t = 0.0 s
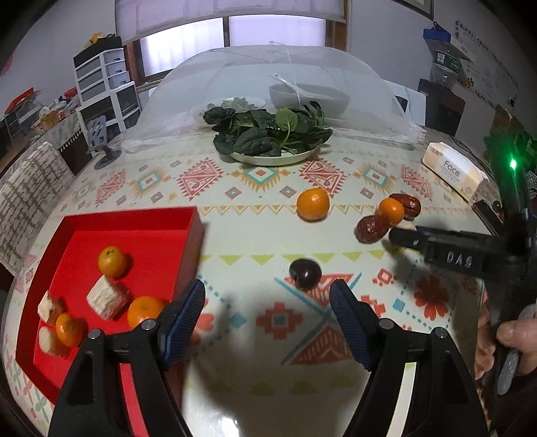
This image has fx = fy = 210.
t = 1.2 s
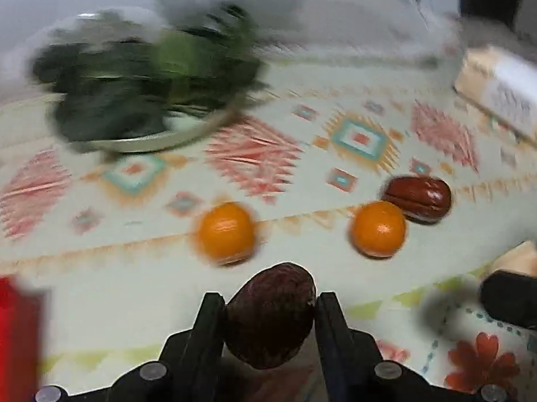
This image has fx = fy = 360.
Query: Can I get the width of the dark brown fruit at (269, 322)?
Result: Approximately 40 millimetres.
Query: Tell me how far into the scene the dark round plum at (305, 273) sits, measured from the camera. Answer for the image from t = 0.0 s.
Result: Approximately 163 millimetres.
